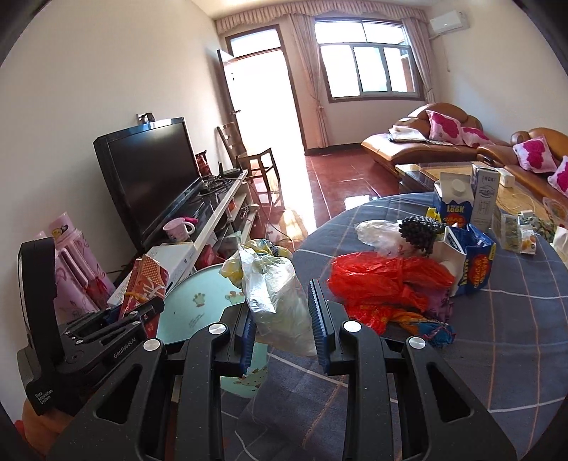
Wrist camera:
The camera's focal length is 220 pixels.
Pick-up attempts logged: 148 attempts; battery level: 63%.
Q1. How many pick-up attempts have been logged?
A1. 148 attempts

Q2. Please report how much more distance separates the camera from the point at (321,166) than from the point at (338,335). Measure in millimeters.
A2. 2787

Q3. Compute the depth of the pale plastic bag at (273,287) in camera coordinates. Measure in millimeters.
A3. 106

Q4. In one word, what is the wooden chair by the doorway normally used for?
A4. Sitting

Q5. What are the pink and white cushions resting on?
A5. The cushions are on the brown sofas.

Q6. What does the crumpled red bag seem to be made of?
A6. It seems to be made of thin plastic.

